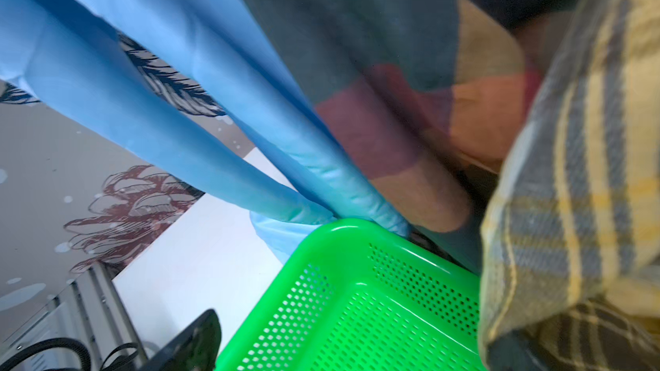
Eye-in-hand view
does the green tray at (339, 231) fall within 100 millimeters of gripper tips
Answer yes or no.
no

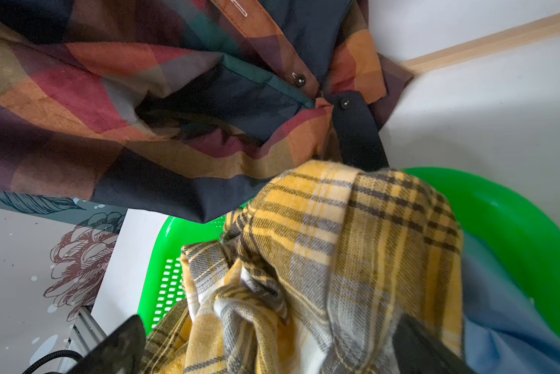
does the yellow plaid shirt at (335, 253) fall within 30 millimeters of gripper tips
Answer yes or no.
no

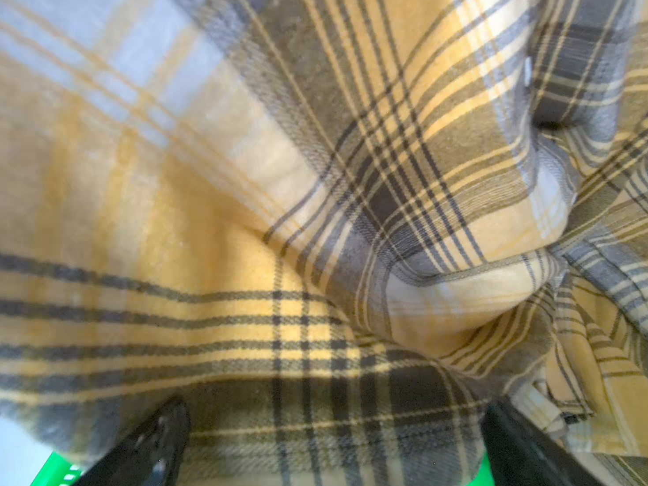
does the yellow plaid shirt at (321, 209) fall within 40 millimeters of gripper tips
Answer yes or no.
no

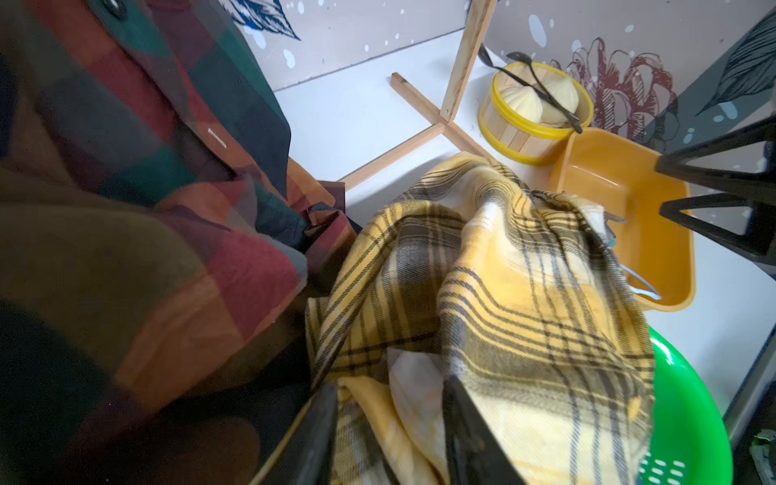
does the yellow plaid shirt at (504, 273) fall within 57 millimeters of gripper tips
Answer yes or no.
no

